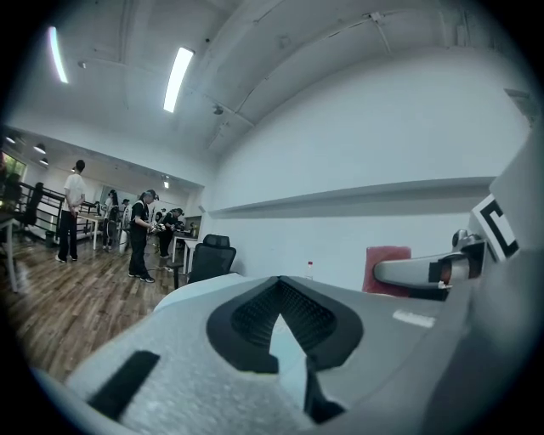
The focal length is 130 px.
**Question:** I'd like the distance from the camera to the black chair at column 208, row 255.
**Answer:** 1.47 m

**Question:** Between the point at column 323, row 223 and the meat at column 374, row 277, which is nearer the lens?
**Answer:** The meat at column 374, row 277

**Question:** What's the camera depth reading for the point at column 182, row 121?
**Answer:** 2.05 m

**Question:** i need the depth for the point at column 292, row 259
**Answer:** 1.17 m

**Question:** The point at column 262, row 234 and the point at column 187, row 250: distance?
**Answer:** 2.03 m

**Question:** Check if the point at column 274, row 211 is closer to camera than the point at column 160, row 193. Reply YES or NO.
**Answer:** YES

